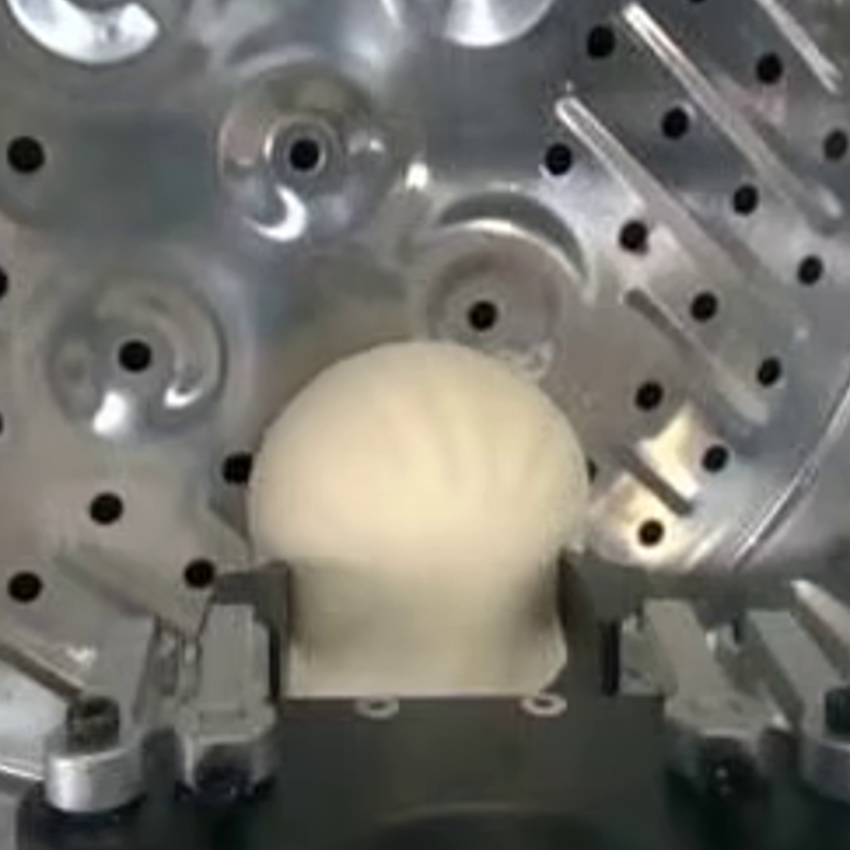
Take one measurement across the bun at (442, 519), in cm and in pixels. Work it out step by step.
Physical size ≈ 6.6 cm
Endpoints: (250, 519), (578, 519)
Size in the image = 578 − 250 = 328 px
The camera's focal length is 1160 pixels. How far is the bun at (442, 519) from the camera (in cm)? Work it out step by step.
Depth = focal length × physical size ÷ size in the image = 1160 × 6.6 ÷ 328 = 23.3 cm
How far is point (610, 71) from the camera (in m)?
0.234
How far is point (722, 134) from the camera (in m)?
0.245
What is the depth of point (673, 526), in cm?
26.3
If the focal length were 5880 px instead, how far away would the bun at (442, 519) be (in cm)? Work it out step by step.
Depth = focal length × physical size ÷ size in the image = 5880 × 6.6 ÷ 328 = 118.3 cm
